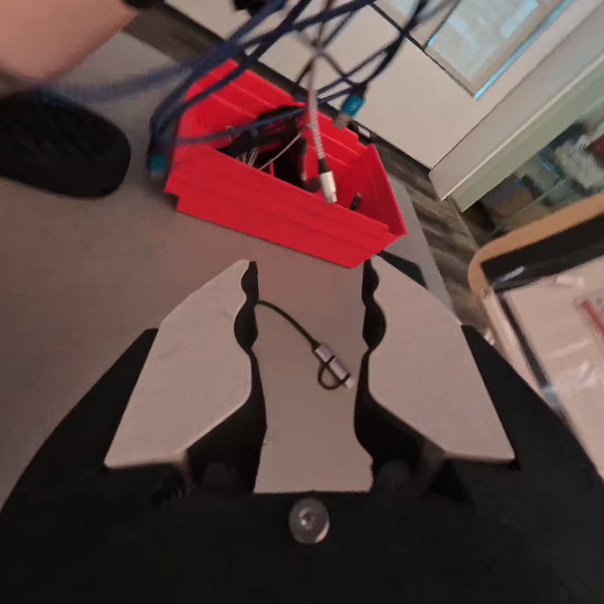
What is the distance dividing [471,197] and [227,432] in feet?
12.79

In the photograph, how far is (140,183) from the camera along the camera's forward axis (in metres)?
0.38

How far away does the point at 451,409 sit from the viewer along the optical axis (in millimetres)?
71

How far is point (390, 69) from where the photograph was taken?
101.91 inches

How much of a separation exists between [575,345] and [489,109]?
3.48 meters

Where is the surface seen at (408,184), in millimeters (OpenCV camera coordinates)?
(975, -1077, 2993)

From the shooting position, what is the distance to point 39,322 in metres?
0.27

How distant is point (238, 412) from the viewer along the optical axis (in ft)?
0.24

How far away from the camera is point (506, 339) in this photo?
1.204ft

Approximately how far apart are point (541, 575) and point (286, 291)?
381 millimetres

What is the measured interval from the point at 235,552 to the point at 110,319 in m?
0.29

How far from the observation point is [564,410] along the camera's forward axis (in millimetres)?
324

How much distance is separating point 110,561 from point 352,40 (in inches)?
122.57

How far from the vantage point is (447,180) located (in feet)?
10.68

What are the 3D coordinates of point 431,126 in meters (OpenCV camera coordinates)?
(1.216, -1.649, 3.040)

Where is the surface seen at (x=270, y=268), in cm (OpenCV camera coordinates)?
(-3.8, -4.5, 42.7)

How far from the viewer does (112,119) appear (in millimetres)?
410
